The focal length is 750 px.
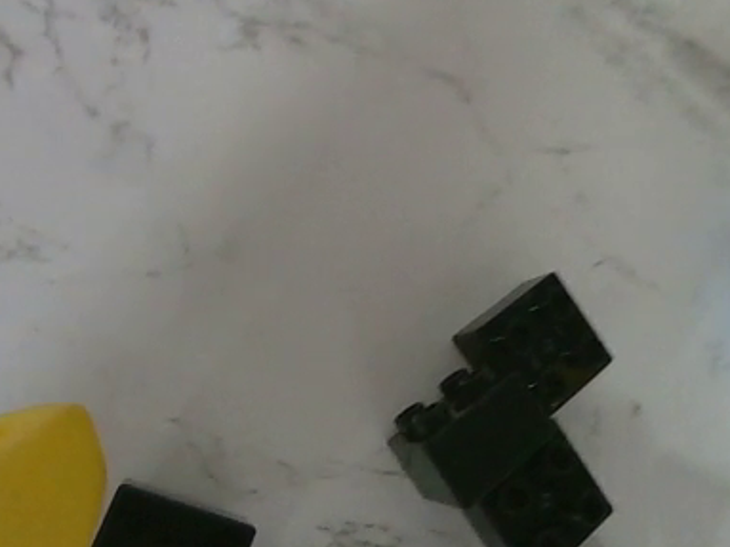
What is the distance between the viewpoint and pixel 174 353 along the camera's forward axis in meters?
0.20

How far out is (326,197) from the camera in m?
0.22

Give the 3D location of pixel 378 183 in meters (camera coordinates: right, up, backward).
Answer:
(0.004, 0.027, -0.224)

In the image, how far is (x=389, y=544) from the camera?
207mm

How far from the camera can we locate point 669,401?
0.24 metres

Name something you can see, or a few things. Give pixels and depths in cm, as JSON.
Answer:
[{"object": "joined black legos", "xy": [509, 420], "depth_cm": 18.8}]

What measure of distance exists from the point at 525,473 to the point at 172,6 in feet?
0.54

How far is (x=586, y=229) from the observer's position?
0.786 ft

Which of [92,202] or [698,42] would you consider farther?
[698,42]

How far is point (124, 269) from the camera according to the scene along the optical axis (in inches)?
7.94

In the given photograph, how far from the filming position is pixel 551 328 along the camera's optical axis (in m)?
0.21

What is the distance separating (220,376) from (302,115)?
7.8 cm

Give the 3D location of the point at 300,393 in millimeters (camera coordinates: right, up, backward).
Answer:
(-17, -32, -208)

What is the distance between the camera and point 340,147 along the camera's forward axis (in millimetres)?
223

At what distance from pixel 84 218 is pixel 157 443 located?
0.06 metres

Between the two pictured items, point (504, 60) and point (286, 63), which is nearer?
point (286, 63)

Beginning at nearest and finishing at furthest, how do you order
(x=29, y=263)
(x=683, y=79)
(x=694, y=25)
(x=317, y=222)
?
(x=29, y=263) → (x=317, y=222) → (x=694, y=25) → (x=683, y=79)

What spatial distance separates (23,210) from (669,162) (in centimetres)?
20.3
